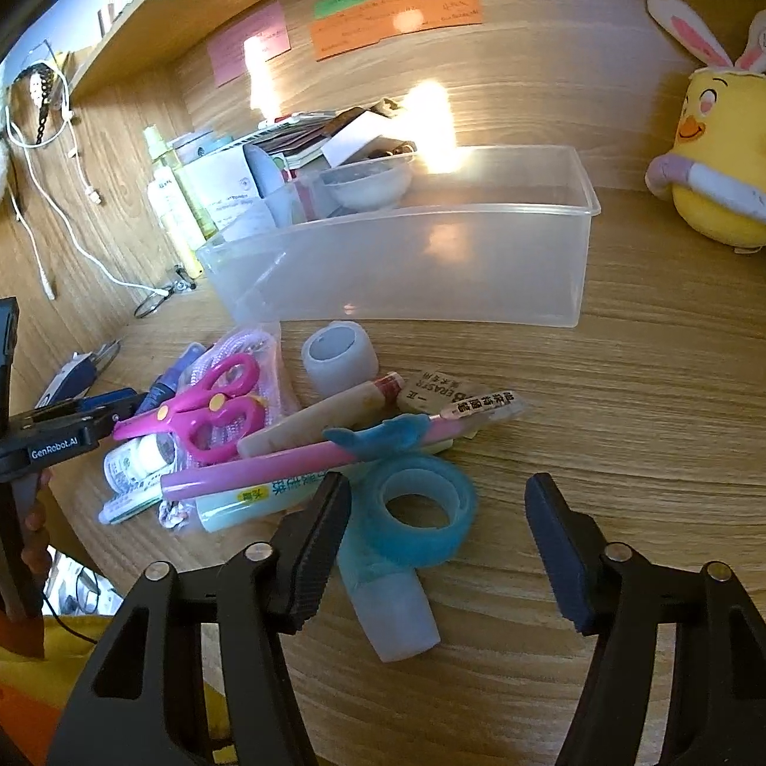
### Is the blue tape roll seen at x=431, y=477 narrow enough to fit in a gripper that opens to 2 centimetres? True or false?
false

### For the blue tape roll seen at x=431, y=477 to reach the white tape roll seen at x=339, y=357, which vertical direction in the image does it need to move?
up

